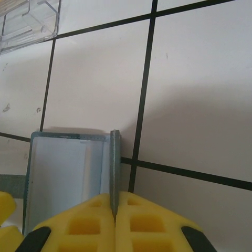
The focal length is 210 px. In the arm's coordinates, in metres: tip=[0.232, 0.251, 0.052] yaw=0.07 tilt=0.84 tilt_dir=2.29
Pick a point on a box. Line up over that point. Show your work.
Box: at (1, 21)
Spot straight below the gripper: (153, 193)
Error right in the image ≈ -0.181 m
Error up in the image ≈ 0.191 m
Image right, in the arm's axes = (cos(yaw), sin(yaw)) = (cos(0.07), sin(0.07)) = (0.998, 0.070)
Image up, in the arm's axes = (-sin(yaw), cos(yaw)) = (-0.070, 0.998)
Move = error right × image right + error up × image up = -0.181 × (0.998, 0.070) + 0.191 × (-0.070, 0.998) = (-0.194, 0.178) m
Goal = tip + move = (0.232, 0.251) + (-0.194, 0.178) = (0.038, 0.429) m
Length of the move = √((-0.194)² + 0.178²) = 0.263 m
Lined up already (within 0.02 m)? 0.263 ≥ 0.02, so no
